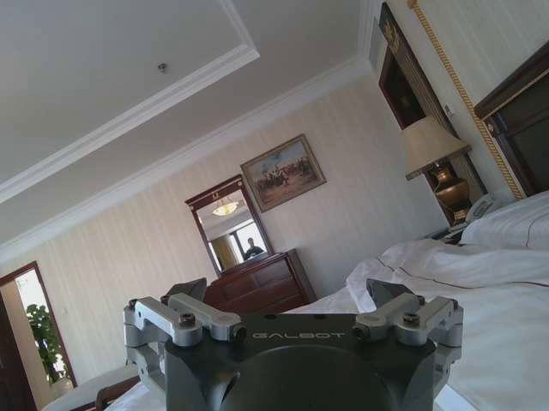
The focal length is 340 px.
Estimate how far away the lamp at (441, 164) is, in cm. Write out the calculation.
Real span ≈ 55.8 cm
Opposite edges: (402, 131), (469, 188)
Apparent span = sqrt((469 - 402)^2 + (188 - 131)^2) = 88 px
Distance from the camera = focal length * real span / apparent span = 340 * 55.8 / 88 = 215.6 cm
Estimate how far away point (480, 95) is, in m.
1.78
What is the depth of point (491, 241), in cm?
131.0
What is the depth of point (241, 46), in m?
2.81
